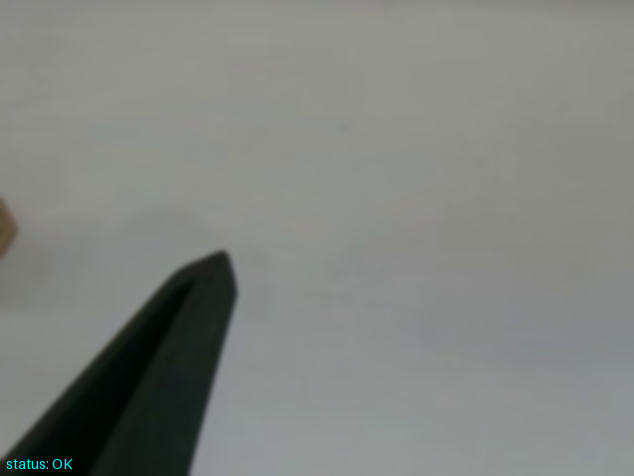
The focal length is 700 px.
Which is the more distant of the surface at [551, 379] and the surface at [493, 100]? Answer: surface at [493, 100]
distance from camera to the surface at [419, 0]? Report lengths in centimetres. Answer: 69.6
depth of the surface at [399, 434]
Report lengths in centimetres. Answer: 32.9
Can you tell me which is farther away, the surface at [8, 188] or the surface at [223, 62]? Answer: surface at [223, 62]
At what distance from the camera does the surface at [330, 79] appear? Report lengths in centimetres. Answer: 59.6
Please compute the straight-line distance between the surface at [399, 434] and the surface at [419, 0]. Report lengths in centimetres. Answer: 49.6
